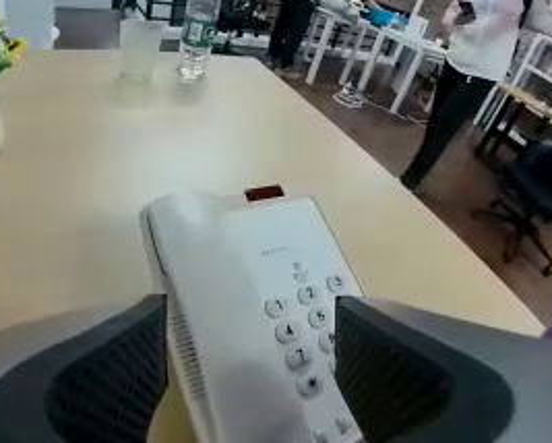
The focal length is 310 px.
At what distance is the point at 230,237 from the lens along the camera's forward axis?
9.31 inches

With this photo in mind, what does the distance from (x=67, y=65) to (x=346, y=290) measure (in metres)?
0.605

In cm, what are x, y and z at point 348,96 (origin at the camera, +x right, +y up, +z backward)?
(83.0, 136.5, -325.4)

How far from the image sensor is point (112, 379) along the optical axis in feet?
0.218

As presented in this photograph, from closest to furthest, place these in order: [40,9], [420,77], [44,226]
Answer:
[44,226] < [40,9] < [420,77]

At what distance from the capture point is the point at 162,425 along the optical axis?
19.3 cm

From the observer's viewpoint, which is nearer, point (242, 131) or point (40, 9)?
point (242, 131)

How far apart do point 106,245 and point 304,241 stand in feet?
0.592

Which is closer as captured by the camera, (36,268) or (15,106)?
(36,268)

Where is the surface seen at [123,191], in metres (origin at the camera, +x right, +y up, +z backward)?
(-0.167, 0.029, -0.318)

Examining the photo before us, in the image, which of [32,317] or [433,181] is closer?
[32,317]

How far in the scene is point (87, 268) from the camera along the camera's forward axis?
24.7 cm

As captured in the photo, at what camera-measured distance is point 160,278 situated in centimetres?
19.9

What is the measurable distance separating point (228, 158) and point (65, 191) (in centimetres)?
21.5

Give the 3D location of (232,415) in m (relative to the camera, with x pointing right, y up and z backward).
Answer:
(-0.022, -0.107, -0.163)

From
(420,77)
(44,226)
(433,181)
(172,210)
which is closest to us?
(172,210)

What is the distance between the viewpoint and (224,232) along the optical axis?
0.233 meters

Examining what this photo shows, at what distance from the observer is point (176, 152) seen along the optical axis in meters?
0.394

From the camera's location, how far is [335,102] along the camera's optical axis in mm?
3086

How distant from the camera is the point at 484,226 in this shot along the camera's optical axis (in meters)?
2.272

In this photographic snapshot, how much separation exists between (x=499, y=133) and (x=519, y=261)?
2.282 meters

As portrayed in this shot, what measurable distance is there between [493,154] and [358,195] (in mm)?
4164

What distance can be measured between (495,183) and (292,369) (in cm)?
358.1
